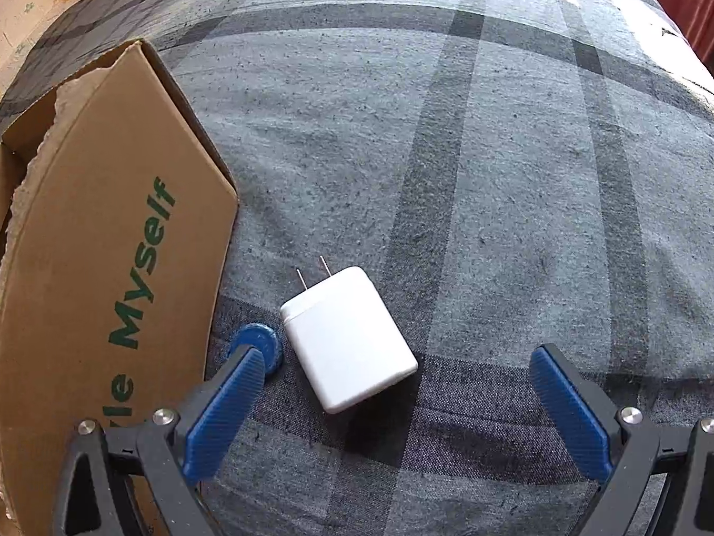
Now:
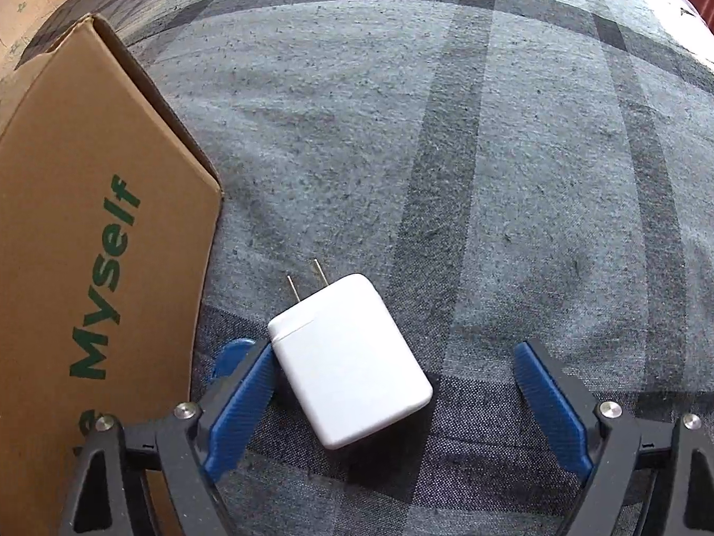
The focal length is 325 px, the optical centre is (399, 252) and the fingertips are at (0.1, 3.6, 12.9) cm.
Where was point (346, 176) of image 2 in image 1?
[347, 188]
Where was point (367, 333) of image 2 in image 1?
[363, 314]
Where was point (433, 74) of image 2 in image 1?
[423, 101]
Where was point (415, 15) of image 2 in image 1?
[409, 44]
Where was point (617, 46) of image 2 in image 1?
[593, 70]
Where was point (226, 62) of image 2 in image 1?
[238, 83]
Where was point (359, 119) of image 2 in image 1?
[358, 140]
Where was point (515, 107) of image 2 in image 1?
[493, 130]
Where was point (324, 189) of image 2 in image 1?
[328, 199]
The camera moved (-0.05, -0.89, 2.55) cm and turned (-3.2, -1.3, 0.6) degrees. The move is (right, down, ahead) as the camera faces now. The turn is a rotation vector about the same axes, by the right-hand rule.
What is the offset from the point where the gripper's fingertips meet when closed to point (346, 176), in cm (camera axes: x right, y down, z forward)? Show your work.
Match in image 1: (347, 188)
Lens distortion: small
Without the rotation = (347, 188) rotated by (3.2, 1.3, -0.6) degrees = (353, 170)
Shift in x = 353 - 346 = 7 px, too small to triangulate
Estimated depth ≈ 14.1 cm
Right of the camera = (x - centre x) * depth / focal length = (346 - 399) * 14.1 / 325 = -2.3 cm
Down from the camera = (y - centre y) * depth / focal length = (176 - 252) * 14.1 / 325 = -3.3 cm
From the fingertips = (right, down, depth) - fingertips = (-2.3, -3.3, 14.1) - (0.1, 3.6, 12.9) = (-2.4, -6.9, 1.2) cm
Is that point where the fingertips would close? no
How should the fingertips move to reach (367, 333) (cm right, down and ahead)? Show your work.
Match in image 1: (363, 314)
Lens distortion: small
Without the rotation = (363, 314) rotated by (3.2, 1.3, -0.6) degrees = (371, 296)
Shift in y = 296 - 333 = -37 px
Pixels from centre = 296 - 252 = 44 px
Depth = (focal length * move down - pixels from centre * move ahead) / shift = (325 * (-0.89) - 44 * 2.55) / (-37) = (-289.25 - 112.2) / (-37) = -401.45 / (-37) = 10.8 cm
Right of the camera = (x - centre x) * depth / focal length = (367 - 399) * 10.8 / 325 = -1.1 cm
Down from the camera = (y - centre y) * depth / focal length = (333 - 252) * 10.8 / 325 = 2.7 cm
From the fingertips = (right, down, depth) - fingertips = (-1.1, 2.7, 10.8) - (0.1, 3.6, 12.9) = (-1.2, -0.9, -2.1) cm
Is that point where the fingertips would close? maybe
